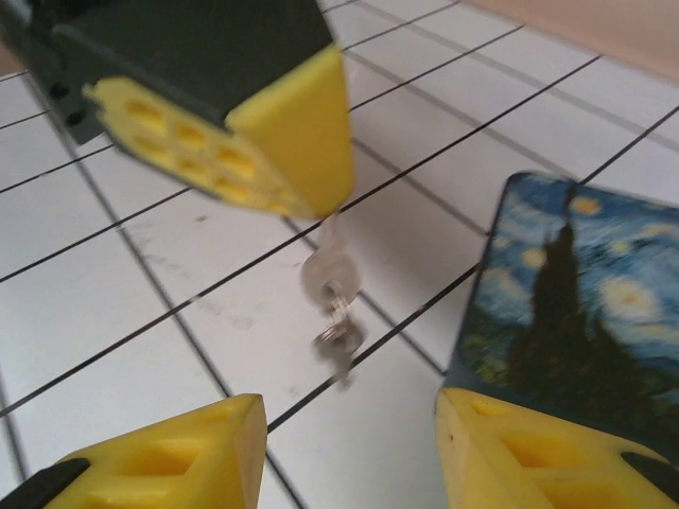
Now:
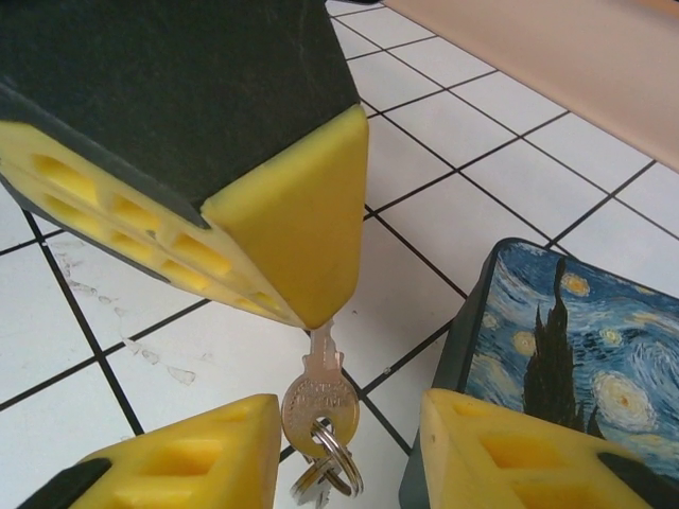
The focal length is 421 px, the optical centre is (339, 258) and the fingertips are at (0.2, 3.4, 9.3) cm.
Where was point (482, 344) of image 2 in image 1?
[492, 261]
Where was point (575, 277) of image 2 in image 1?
[586, 199]
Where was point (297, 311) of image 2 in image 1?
[305, 197]
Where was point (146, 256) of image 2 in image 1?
[203, 177]
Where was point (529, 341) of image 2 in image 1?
[537, 256]
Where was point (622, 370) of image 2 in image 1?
[629, 274]
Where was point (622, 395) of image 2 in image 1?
[628, 294]
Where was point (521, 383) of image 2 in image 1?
[528, 290]
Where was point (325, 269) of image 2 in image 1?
[323, 163]
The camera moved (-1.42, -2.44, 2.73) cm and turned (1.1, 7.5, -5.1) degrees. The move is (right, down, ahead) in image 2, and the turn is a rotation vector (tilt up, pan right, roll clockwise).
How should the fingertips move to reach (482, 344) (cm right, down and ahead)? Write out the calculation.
In image 1: (492, 261)
Lens distortion: small
With the camera's turn undone = (492, 261) rotated by (-1.1, -7.5, 5.1) degrees = (431, 280)
Shift in y = 280 - 344 = -64 px
Pixels from centre = 280 - 258 = 22 px
Depth = (focal length * move down - pixels from centre * move ahead) / shift = (421 * (-2.44) - 22 * 2.73) / (-64) = (-1027.24 - 60.06) / (-64) = -1087.3 / (-64) = 17.0 cm
Right of the camera = (x - centre x) * depth / focal length = (482 - 339) * 17.0 / 421 = 5.8 cm
Down from the camera = (y - centre y) * depth / focal length = (344 - 258) * 17.0 / 421 = 3.5 cm
From the fingertips = (right, down, depth) - fingertips = (5.8, 3.5, 17.0) - (0.2, 3.4, 9.3) = (5.6, 0.1, 7.7) cm
Would closing now pinch that exact spot? no
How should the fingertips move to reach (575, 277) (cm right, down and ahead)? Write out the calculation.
In image 1: (586, 199)
Lens distortion: small
With the camera's turn undone = (586, 199) rotated by (-1.1, -7.5, 5.1) degrees = (520, 229)
Shift in x = 520 - 575 = -55 px
Pixels from centre = 520 - 339 = 181 px
Depth = (focal length * move right - pixels from centre * move ahead) / shift = (421 * (-1.42) - 181 * 2.73) / (-55) = (-597.82 - 494.13) / (-55) = -1091.95 / (-55) = 19.9 cm
Right of the camera = (x - centre x) * depth / focal length = (575 - 339) * 19.9 / 421 = 11.2 cm
Down from the camera = (y - centre y) * depth / focal length = (277 - 258) * 19.9 / 421 = 0.9 cm
From the fingertips = (right, down, depth) - fingertips = (11.2, 0.9, 19.9) - (0.2, 3.4, 9.3) = (11.0, -2.5, 10.6) cm
Would closing now pinch that exact spot? no
